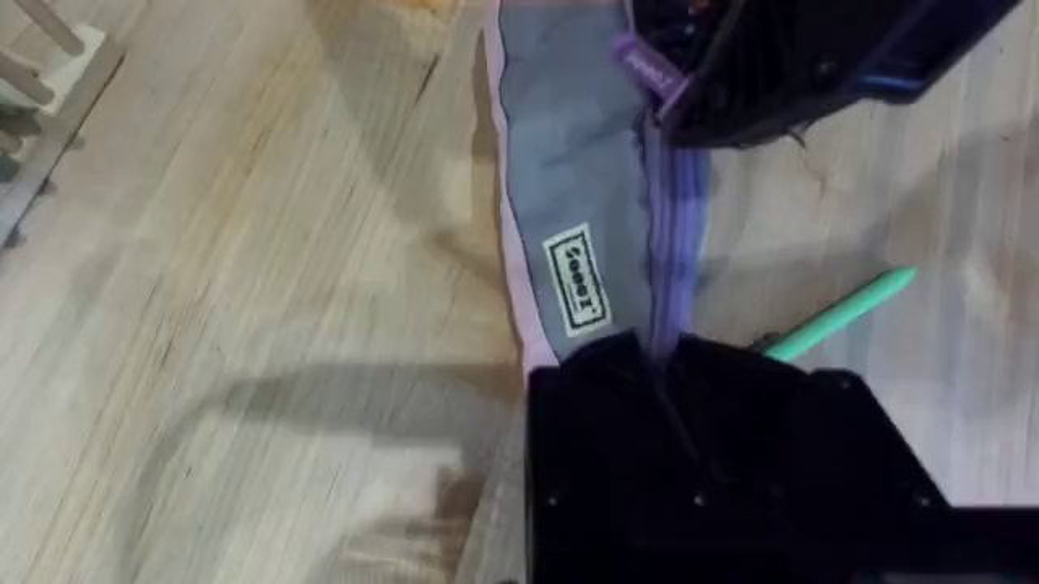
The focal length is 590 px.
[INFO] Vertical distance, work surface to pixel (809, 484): 16.5 centimeters
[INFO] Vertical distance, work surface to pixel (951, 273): 0.0 centimeters
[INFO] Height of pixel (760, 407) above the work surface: 14.6 centimeters
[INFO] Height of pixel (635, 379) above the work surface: 13.9 centimeters
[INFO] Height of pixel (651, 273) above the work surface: 8.6 centimeters
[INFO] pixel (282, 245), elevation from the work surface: 0.0 centimeters
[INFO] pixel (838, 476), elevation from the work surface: 16.5 centimeters
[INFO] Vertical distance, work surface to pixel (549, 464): 15.5 centimeters
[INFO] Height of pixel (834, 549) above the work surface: 18.0 centimeters
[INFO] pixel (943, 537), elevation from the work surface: 18.2 centimeters
